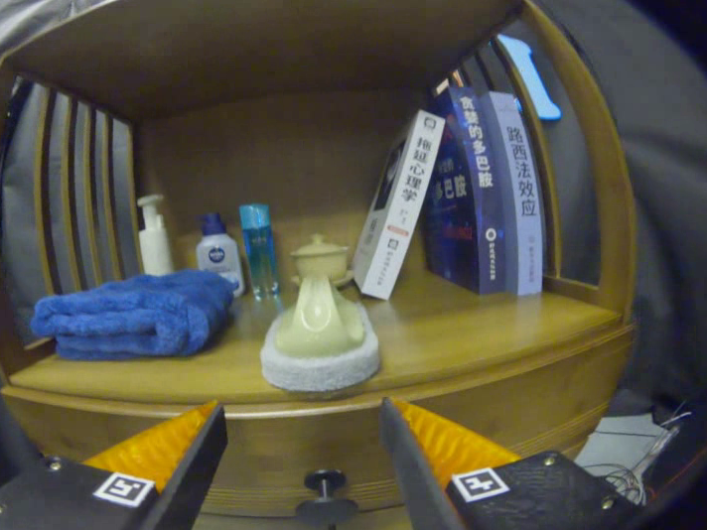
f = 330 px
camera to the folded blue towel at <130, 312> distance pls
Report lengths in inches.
8.0
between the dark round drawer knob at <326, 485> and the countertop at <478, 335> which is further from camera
countertop
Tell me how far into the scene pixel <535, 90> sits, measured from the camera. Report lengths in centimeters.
58.1
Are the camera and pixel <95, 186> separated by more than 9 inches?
Yes.
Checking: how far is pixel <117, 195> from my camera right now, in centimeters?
39.9
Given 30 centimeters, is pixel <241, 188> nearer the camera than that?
No.
